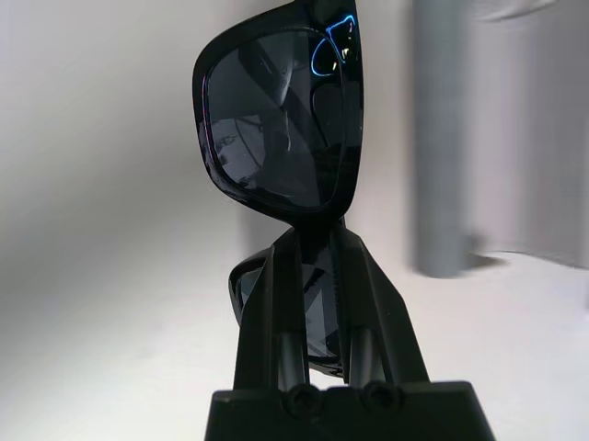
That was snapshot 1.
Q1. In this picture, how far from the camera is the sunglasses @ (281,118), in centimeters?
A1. 10.9 cm

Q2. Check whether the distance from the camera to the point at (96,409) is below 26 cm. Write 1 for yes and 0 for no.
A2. 1

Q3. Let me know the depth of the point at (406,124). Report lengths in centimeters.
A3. 21.7 cm

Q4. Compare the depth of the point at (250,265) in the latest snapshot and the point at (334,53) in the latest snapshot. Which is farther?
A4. the point at (250,265) in the latest snapshot

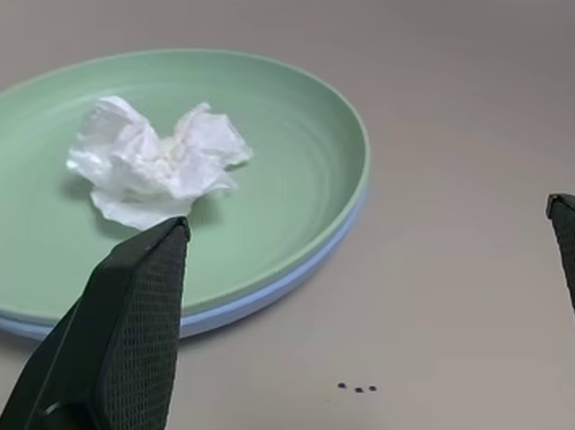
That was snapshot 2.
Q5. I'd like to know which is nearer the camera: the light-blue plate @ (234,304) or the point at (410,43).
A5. the light-blue plate @ (234,304)

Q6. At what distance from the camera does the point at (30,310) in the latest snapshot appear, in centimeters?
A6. 21.9 cm

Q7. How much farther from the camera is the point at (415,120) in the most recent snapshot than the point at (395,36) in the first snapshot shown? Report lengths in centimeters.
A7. 16.2 cm

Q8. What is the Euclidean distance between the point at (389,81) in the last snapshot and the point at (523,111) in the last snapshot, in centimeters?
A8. 8.7 cm

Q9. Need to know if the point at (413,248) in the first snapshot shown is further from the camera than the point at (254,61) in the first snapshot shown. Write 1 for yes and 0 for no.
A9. 1

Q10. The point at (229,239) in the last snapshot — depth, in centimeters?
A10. 27.7 cm

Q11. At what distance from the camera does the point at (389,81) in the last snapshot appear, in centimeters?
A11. 41.0 cm

